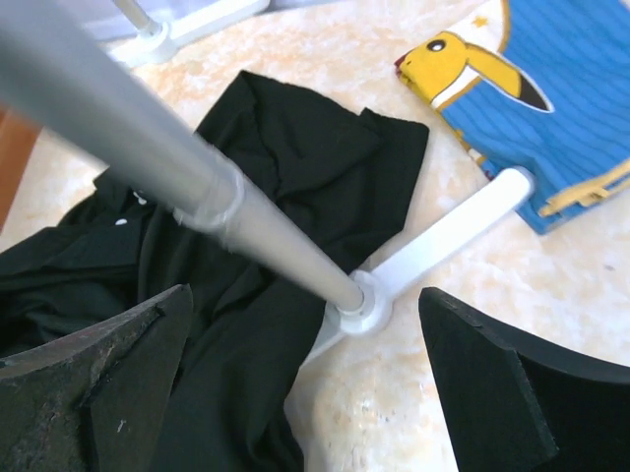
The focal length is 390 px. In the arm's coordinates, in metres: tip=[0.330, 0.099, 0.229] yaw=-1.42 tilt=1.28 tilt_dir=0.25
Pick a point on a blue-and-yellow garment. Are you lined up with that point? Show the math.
Blue-and-yellow garment: pixel (528, 78)
Spot straight below the gripper: (383, 350)
Gap right in the image ≈ 0.155 m
Gap up in the image ≈ 0.236 m
Image right, in the arm's axes = (cos(yaw), sin(yaw)) = (cos(-1.42), sin(-1.42)) = (0.150, -0.989)
Image up, in the arm's axes = (-sin(yaw), cos(yaw)) = (0.989, 0.150)
Move = gap right * image right + gap up * image up = 0.155 * (0.150, -0.989) + 0.236 * (0.989, 0.150) = (0.257, -0.118) m
New position = tip + move = (0.330, 0.099) + (0.257, -0.118) = (0.587, -0.019) m
Length of the move = sqrt(0.257^2 + (-0.118)^2) = 0.283 m
Lined up (within 0.02 m)? 0.283 >= 0.02, so no
